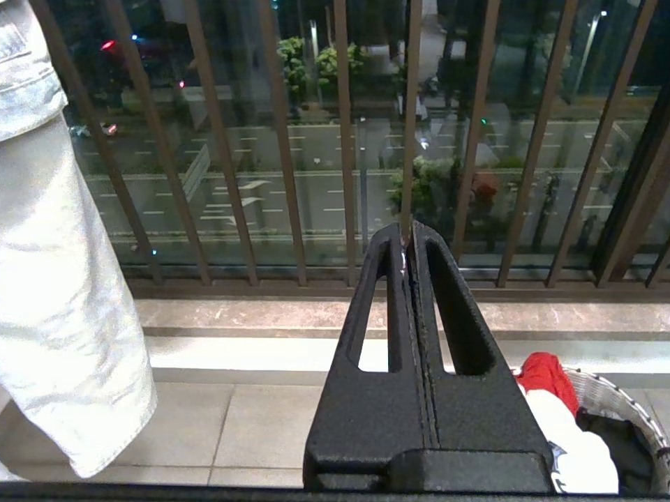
### dist the point at (364,231) to the laundry basket located at (622,408)?
Just about 66.6 cm.

### By how much does the camera's distance to the point at (192,200) exceed its distance to the laundry basket located at (622,408)?
About 18.6 cm further away.

### Compute the norm of the vector from the point at (223,275) to the point at (607,391).
My estimate is 94.9 cm.

